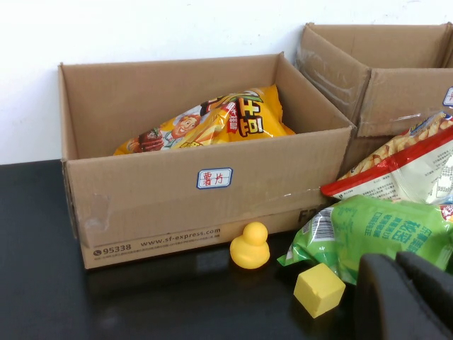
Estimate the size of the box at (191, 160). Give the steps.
Actual size ≈ 30.8 cm
Endpoints: (63, 167), (344, 153)
Size in pixels = √((344 - 63)² + (167 - 153)²) = 281 px
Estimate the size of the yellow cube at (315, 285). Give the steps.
Actual size ≈ 4.9 cm
Endpoints: (304, 272), (334, 307)
Size in pixels = √((334 - 304)² + (307 - 272)²) = 46 px
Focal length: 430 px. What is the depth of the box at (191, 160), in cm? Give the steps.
Distance = focal length × actual size / size in pixels = 430 × 30.8 / 281 = 47.1 cm
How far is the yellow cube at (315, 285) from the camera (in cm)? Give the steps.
Distance = focal length × actual size / size in pixels = 430 × 4.9 / 46 = 45.8 cm
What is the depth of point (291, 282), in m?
0.496
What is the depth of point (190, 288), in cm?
47.6
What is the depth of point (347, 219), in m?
0.466
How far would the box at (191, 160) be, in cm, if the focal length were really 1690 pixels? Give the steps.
Distance = focal length × actual size / size in pixels = 1690 × 30.8 / 281 = 185.2 cm
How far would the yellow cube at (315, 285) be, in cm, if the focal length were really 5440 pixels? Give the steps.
Distance = focal length × actual size / size in pixels = 5440 × 4.9 / 46 = 579.5 cm
